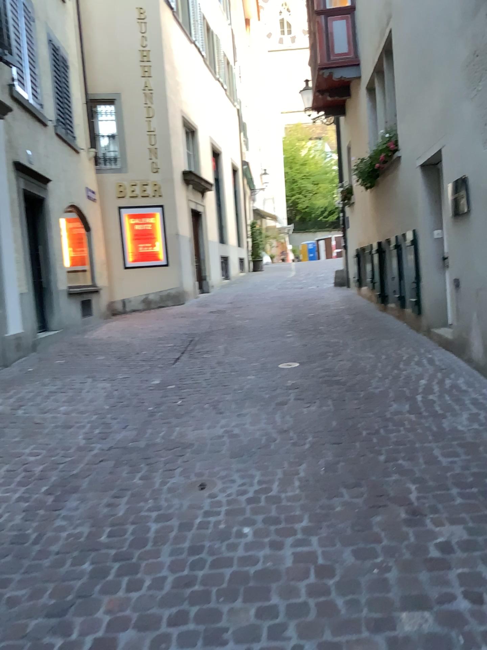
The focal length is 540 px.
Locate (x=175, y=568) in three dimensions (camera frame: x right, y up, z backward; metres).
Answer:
(-0.27, -1.02, -2.19)

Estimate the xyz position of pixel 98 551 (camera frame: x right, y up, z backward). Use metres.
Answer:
(-0.64, -1.04, -2.39)

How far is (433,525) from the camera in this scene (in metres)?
2.32

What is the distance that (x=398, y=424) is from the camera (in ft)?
11.7

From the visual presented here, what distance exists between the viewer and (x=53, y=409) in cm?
448

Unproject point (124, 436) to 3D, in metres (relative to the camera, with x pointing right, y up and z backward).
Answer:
(-0.84, -0.84, -3.81)

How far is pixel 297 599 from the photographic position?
193 centimetres

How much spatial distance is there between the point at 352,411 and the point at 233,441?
94cm

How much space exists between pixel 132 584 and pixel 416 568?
110 centimetres

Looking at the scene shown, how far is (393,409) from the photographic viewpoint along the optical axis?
3.86 metres

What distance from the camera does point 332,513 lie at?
8.22 feet

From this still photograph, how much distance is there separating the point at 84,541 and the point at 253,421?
168 cm

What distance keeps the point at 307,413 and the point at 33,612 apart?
92.3 inches

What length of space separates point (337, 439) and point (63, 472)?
1707mm

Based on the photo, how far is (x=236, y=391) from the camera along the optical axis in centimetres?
475

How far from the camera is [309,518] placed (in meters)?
2.48

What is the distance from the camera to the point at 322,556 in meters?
2.17
